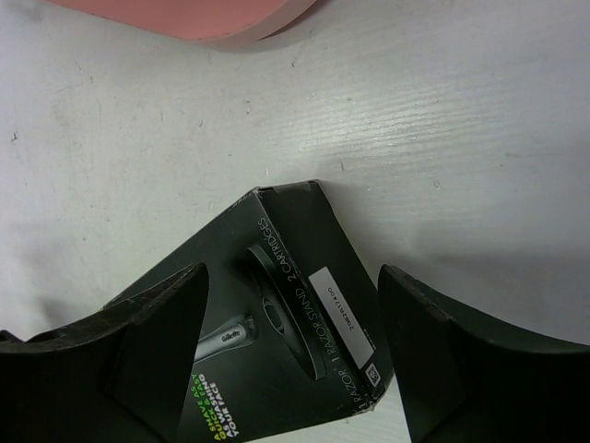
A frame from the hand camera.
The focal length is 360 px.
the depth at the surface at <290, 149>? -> 7.6 inches
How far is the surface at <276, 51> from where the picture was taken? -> 7.4 inches
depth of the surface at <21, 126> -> 13.1 inches
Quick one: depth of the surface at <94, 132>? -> 11.0 inches
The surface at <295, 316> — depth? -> 5.6 inches
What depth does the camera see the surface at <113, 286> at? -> 11.8 inches
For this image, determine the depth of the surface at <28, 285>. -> 14.9 inches
